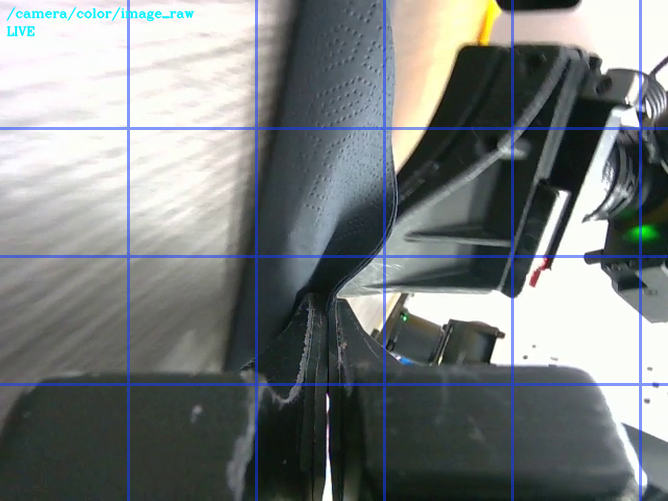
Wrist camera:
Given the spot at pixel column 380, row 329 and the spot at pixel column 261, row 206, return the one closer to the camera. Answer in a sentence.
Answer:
Between the spot at pixel column 380, row 329 and the spot at pixel column 261, row 206, the lens is nearest to the spot at pixel column 261, row 206.
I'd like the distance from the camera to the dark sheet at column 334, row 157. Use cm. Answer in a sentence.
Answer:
In this image, the depth of the dark sheet at column 334, row 157 is roughly 12.0 cm.
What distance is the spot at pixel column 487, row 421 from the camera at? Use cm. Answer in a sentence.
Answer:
The spot at pixel column 487, row 421 is at a depth of 3.1 cm.
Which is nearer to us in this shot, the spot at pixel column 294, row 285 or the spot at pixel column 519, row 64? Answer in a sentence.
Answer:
Weighing the spot at pixel column 294, row 285 against the spot at pixel column 519, row 64 for camera distance, the nearer is the spot at pixel column 294, row 285.
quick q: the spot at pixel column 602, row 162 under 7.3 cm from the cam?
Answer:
no
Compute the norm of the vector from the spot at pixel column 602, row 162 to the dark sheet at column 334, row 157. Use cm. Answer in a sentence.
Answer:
A string stretched from the spot at pixel column 602, row 162 to the dark sheet at column 334, row 157 would measure 11.4 cm.
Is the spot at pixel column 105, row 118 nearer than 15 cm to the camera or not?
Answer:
yes
